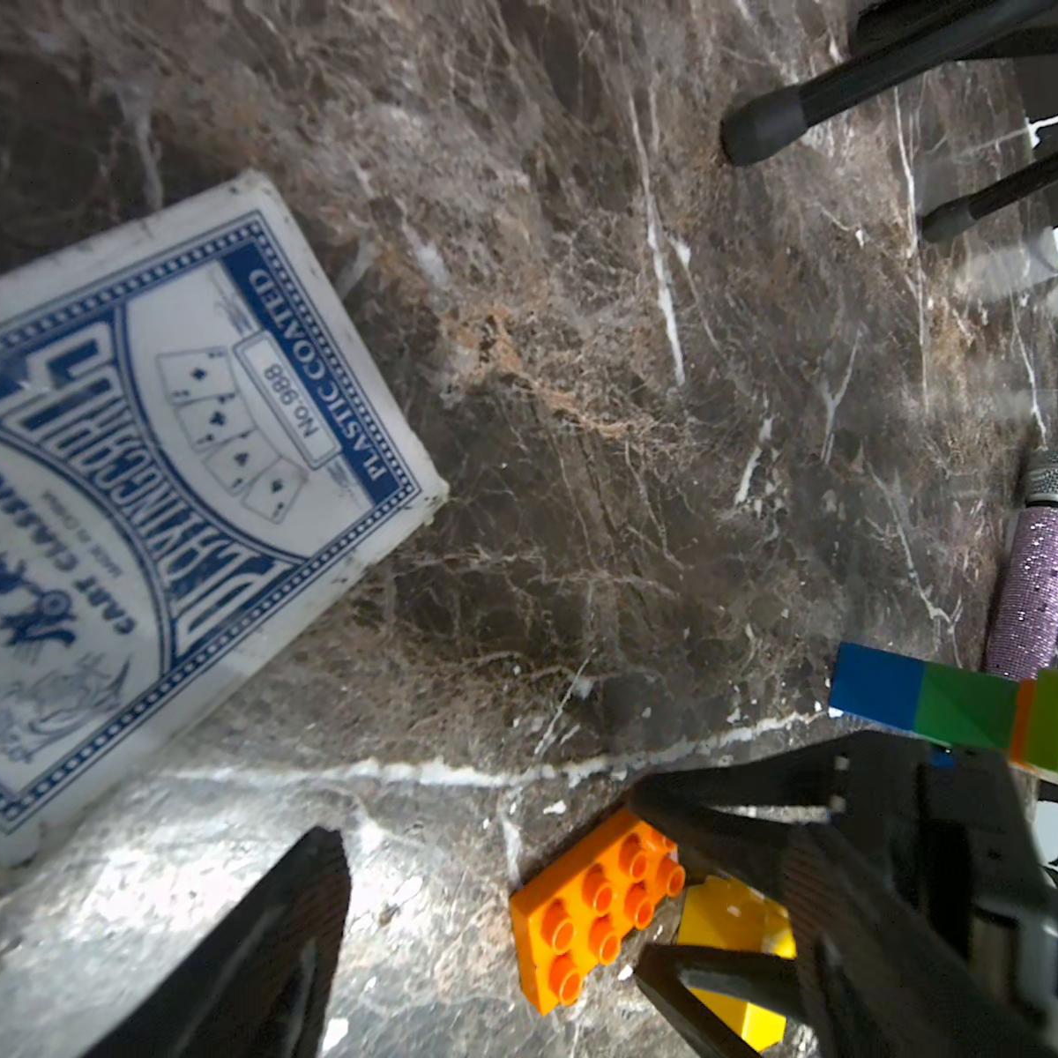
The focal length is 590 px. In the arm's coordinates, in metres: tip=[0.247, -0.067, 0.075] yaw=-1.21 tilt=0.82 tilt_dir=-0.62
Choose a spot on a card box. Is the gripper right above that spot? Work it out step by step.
Card box: pixel (47, 513)
Where the gripper would land: (381, 728)
Error right in the image ~ -0.060 m
Error up in the image ~ 0.051 m
Image right, in the arm's axes = (cos(yaw), sin(yaw)) = (cos(-1.21), sin(-1.21)) = (0.353, -0.936)
Image up, in the arm's axes = (-sin(yaw), cos(yaw)) = (0.936, 0.353)
Move = error right * image right + error up * image up = -0.060 * (0.353, -0.936) + 0.051 * (0.936, 0.353) = (0.027, 0.074) m
New position = tip + move = (0.247, -0.067) + (0.027, 0.074) = (0.274, 0.007) m
Length of the move = sqrt(0.027**2 + 0.074**2) = 0.079 m
Lined up (within 0.02 m)? 0.079 >= 0.02, so no
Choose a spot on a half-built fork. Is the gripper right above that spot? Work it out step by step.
Half-built fork: pixel (953, 705)
Where the gripper would land: (381, 728)
Error right in the image ~ 0.240 m
Error up in the image ~ -0.037 m (measured parallel to the ground, though from here the point appears above the landing spot)
Image right, in the arm's axes = (cos(yaw), sin(yaw)) = (cos(-1.21), sin(-1.21)) = (0.353, -0.936)
Image up, in the arm's axes = (-sin(yaw), cos(yaw)) = (0.936, 0.353)
Move = error right * image right + error up * image up = 0.240 * (0.353, -0.936) + (-0.037) * (0.936, 0.353) = (0.050, -0.238) m
New position = tip + move = (0.247, -0.067) + (0.050, -0.238) = (0.297, -0.305) m
Length of the move = sqrt(0.050**2 + (-0.238)**2) = 0.243 m
Lined up (within 0.02 m)? 0.243 >= 0.02, so no
